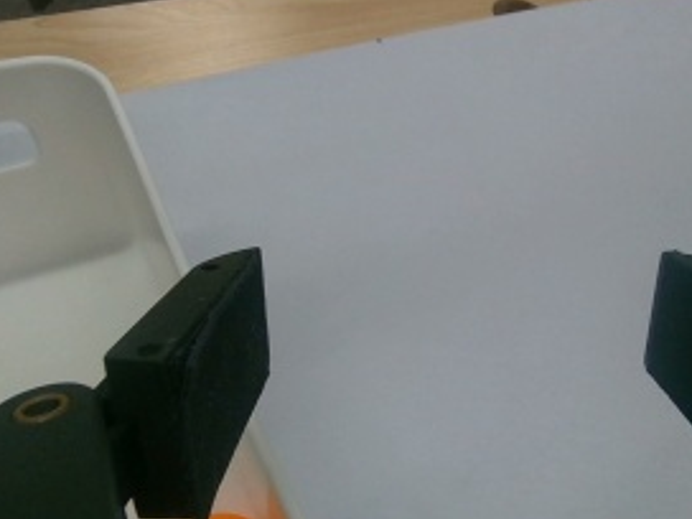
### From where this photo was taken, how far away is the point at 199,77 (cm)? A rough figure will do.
Its depth is about 34 cm.

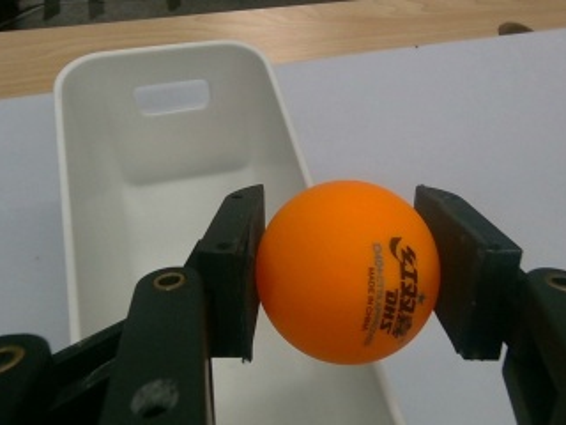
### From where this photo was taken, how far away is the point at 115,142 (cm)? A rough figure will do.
Its depth is about 23 cm.

